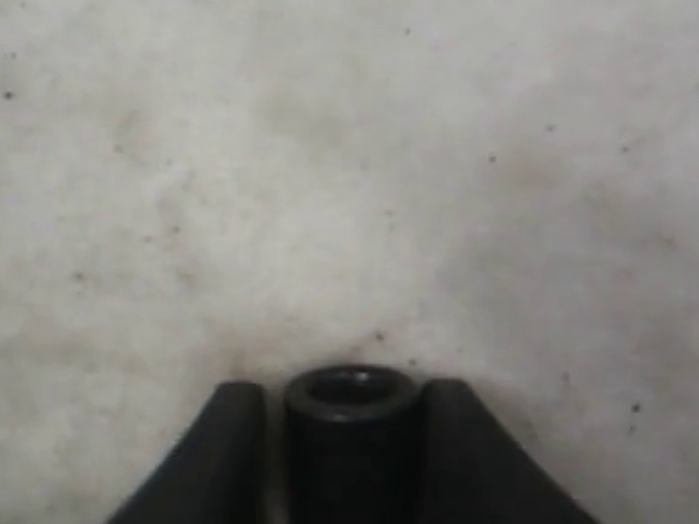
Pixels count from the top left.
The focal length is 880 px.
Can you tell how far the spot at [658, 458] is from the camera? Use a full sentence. The spot at [658, 458] has a depth from the camera of 12.7 centimeters.
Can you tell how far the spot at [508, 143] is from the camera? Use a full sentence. The spot at [508, 143] has a depth from the camera of 11.9 centimeters.
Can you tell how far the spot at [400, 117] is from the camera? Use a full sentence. The spot at [400, 117] has a depth from the camera of 11.8 centimeters.
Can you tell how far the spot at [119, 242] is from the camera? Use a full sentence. The spot at [119, 242] has a depth from the camera of 12.3 centimeters.
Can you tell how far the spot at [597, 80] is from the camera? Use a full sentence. The spot at [597, 80] has a depth from the camera of 11.7 centimeters.
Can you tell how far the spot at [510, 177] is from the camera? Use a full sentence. The spot at [510, 177] has a depth from the camera of 11.9 centimeters.
